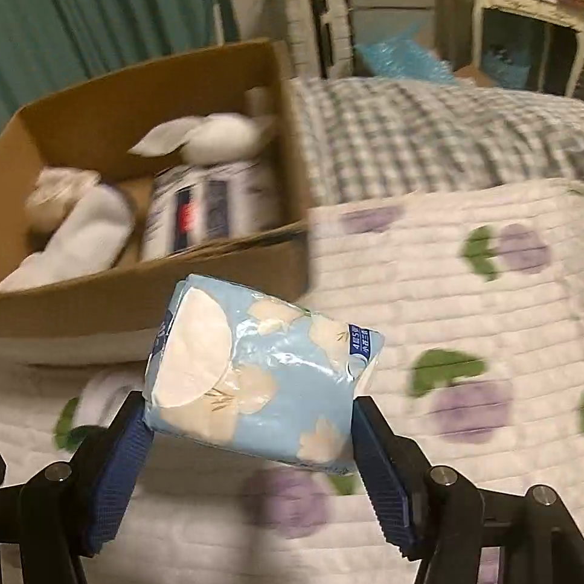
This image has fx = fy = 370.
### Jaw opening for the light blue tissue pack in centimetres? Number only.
6.0

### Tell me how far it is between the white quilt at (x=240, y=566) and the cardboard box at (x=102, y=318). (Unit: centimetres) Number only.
14.3

